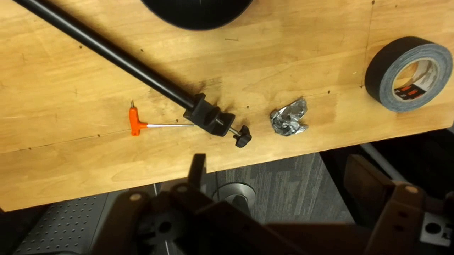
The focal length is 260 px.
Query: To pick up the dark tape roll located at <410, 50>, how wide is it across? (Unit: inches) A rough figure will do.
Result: 5 inches, roughly.
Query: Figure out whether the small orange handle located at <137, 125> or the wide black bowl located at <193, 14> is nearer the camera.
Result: I'd say the wide black bowl.
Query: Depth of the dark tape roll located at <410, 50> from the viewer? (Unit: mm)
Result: Estimated at 425 millimeters.
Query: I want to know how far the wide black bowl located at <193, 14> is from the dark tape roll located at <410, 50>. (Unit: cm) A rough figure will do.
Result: Best guess: 35 centimeters.
